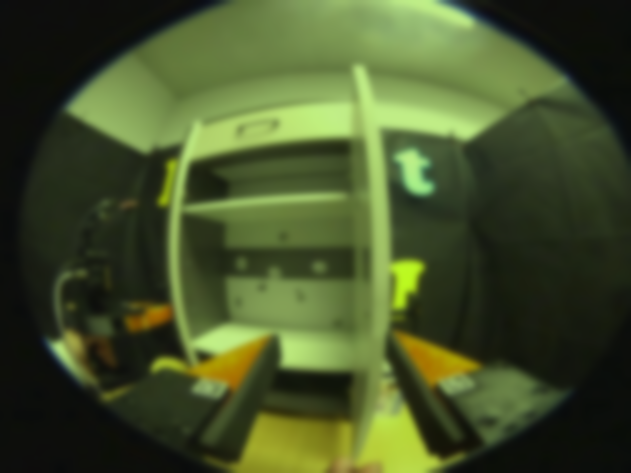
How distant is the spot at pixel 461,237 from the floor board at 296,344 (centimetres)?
86.6
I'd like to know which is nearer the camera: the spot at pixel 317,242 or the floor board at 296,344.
floor board at 296,344
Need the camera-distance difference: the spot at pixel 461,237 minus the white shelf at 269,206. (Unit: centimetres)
30.4
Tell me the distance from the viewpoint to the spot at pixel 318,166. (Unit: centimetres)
63.1
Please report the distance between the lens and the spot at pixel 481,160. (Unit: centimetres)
72.1
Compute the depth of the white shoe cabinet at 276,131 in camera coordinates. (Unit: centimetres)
44.6
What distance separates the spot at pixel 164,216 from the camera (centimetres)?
87.0
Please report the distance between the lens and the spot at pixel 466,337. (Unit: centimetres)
71.2
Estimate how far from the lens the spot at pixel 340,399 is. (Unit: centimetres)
43.4
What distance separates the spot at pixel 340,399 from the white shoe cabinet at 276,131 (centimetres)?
84.8
